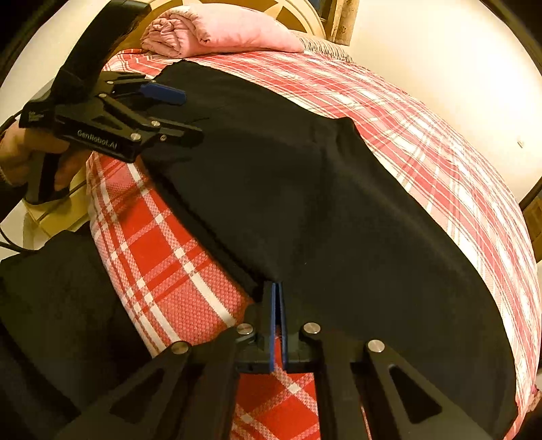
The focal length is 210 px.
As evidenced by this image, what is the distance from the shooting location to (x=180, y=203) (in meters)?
0.166

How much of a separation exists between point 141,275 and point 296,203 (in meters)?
0.134

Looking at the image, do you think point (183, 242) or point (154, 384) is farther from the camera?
point (183, 242)

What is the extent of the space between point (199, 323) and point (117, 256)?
8.8cm

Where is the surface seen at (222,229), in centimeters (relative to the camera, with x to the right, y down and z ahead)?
(-3.7, -0.3, 15.3)

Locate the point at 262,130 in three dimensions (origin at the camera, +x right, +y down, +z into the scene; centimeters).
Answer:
(-1.1, -10.8, 20.1)

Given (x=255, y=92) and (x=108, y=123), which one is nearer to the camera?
(x=108, y=123)

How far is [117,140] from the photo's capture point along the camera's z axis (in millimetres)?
99

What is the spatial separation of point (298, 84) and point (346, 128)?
0.244 metres

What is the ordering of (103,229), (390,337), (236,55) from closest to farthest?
1. (390,337)
2. (103,229)
3. (236,55)

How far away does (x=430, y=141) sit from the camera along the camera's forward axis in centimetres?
39.5

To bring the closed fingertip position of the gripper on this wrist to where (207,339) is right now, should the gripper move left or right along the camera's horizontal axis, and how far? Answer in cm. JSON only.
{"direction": "left", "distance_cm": 4.3}

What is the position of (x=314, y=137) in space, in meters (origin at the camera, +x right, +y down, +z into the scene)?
(0.046, -0.106, 0.211)

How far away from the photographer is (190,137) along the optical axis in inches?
6.02

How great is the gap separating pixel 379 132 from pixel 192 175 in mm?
334

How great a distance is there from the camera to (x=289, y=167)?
0.596ft

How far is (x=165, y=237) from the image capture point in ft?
0.492

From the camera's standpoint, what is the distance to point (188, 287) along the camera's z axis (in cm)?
13.5

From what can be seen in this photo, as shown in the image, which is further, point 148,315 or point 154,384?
point 148,315

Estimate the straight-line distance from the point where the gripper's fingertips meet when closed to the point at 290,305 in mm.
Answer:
34

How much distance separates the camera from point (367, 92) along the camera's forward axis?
461 millimetres

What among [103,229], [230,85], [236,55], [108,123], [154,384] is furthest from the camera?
[236,55]

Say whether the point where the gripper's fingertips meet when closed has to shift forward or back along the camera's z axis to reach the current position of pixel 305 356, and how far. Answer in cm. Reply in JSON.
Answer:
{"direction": "back", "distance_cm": 6.1}

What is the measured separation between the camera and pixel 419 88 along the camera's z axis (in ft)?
3.832

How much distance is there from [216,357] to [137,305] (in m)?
0.097

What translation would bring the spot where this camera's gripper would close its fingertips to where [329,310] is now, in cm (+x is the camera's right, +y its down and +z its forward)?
(3.7, 1.5, 0.1)

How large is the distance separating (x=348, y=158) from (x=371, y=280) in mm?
136
